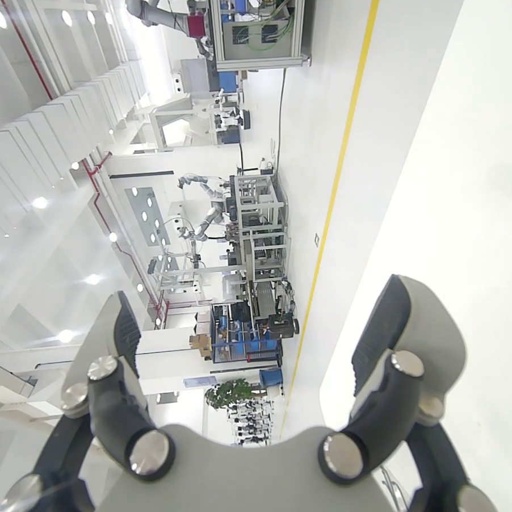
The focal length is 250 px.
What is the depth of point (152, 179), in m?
6.54
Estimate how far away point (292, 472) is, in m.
0.06
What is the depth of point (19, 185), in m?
3.75
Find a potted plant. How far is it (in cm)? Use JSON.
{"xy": [235, 390], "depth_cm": 587.3}
